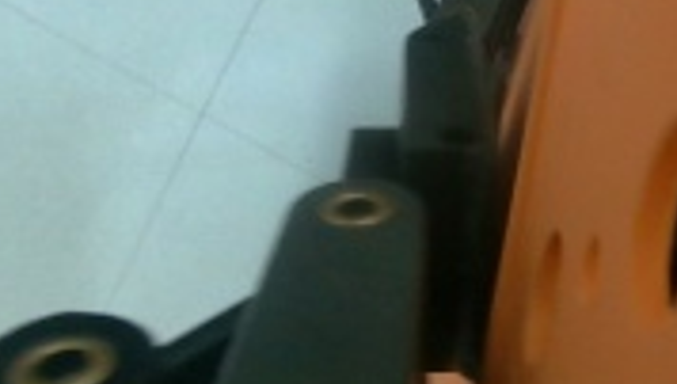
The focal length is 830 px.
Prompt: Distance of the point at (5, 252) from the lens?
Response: Approx. 0.242 m.

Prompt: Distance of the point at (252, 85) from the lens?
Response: Approx. 0.328 m.

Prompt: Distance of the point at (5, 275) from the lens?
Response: Approx. 0.238 m.

